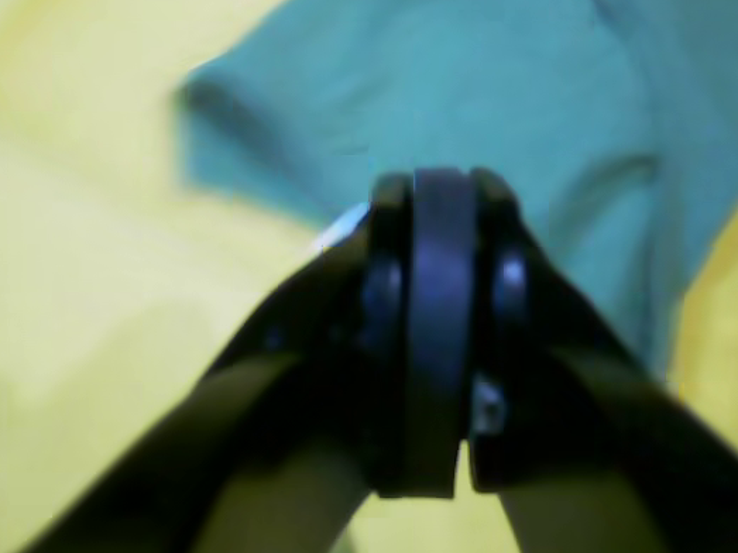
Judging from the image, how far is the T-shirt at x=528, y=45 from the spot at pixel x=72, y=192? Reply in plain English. Somewhere around 19.5 cm.
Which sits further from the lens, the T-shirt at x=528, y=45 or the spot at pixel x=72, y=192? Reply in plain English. the T-shirt at x=528, y=45
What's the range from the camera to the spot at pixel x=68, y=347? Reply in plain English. Close to 25.7 cm.
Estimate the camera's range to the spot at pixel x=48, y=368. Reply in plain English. It's roughly 25.4 cm from the lens.
